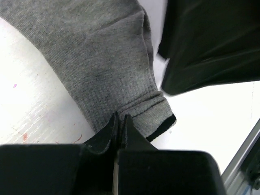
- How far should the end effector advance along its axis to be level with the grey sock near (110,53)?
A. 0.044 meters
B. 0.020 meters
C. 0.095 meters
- A.
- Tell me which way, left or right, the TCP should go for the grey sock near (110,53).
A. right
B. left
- B.
